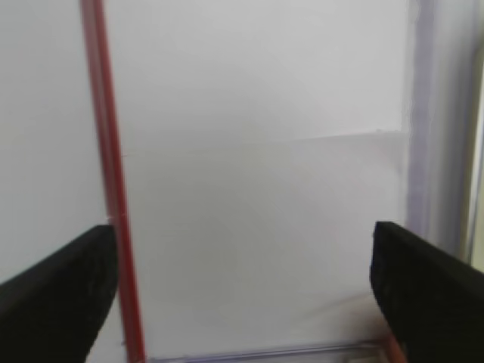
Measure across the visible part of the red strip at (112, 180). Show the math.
Actual size ~ 1.0 cm
Endpoints: (104, 182), (123, 179)
Apparent size = sqrt((123 - 104)**2 + (182 - 179)**2) = 19 px
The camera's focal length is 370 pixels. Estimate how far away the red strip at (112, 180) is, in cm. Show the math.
Distance from the camera = focal length * actual size / apparent size = 370 * 1.0 / 19 = 19.5 cm
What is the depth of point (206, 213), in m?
0.209
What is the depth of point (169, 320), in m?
0.224
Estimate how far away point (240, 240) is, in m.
0.213
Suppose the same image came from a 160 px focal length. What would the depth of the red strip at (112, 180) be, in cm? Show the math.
Distance from the camera = focal length * actual size / apparent size = 160 * 1.0 / 19 = 8.4 cm
